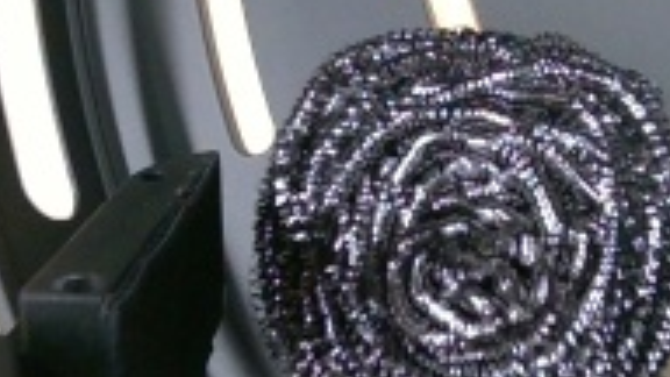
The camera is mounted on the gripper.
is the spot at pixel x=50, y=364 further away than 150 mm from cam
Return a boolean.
False
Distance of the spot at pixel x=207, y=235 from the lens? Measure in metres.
About 0.094 m.
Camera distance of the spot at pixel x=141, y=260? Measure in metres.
About 0.074 m.
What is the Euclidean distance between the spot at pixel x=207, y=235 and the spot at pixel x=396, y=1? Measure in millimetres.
About 61 mm.
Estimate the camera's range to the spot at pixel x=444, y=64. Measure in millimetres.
About 77 mm.
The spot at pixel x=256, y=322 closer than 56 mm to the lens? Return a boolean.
False
